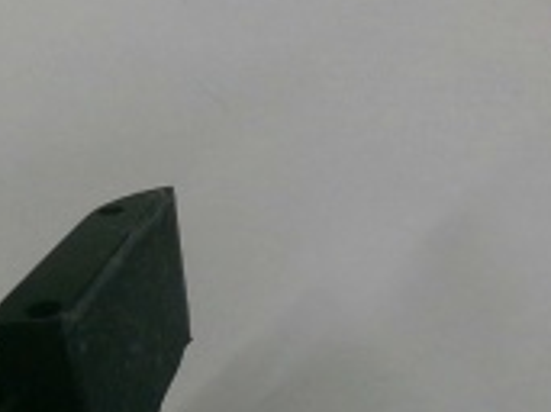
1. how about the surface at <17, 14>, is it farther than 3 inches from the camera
yes
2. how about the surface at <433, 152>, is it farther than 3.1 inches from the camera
yes
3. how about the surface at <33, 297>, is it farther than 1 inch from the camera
yes
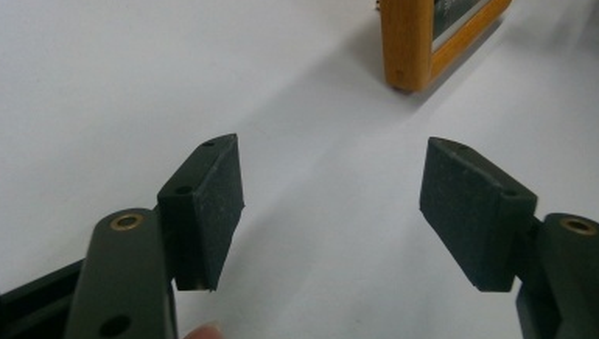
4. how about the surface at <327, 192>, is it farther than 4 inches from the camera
yes
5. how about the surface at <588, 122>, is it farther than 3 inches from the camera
yes
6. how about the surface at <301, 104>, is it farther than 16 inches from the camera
no
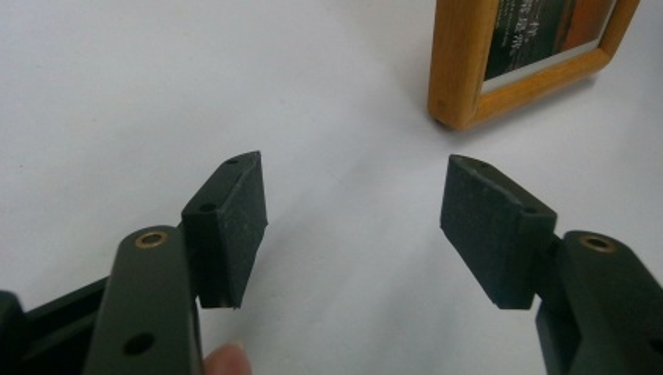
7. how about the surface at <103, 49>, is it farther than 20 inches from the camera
no
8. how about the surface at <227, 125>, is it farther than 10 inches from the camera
no
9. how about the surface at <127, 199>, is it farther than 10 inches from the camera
no
